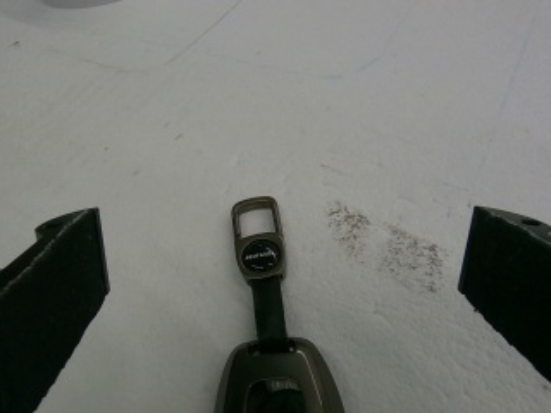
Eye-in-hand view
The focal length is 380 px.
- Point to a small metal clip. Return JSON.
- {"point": [259, 236]}
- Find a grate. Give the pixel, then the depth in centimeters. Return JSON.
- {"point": null, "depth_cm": null}
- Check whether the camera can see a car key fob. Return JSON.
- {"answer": true}
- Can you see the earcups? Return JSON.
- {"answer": false}
